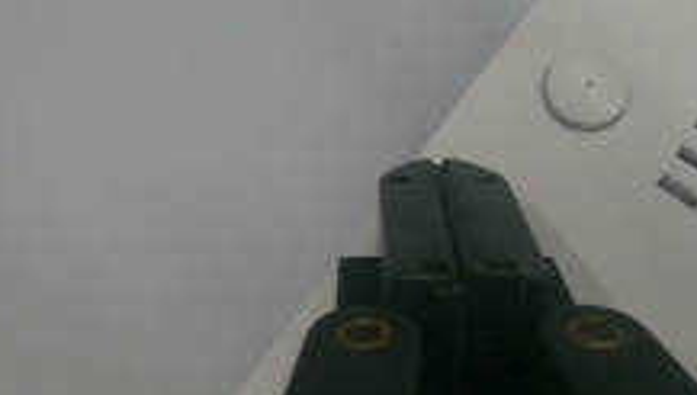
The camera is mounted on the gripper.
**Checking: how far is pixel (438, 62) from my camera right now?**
Maybe 16 cm.

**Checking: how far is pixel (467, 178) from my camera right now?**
Maybe 9 cm.

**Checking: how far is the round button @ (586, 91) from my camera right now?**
Maybe 12 cm.

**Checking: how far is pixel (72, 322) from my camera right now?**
Maybe 15 cm.

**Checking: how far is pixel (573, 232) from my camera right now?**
Maybe 11 cm.

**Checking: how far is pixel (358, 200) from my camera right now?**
Maybe 15 cm.

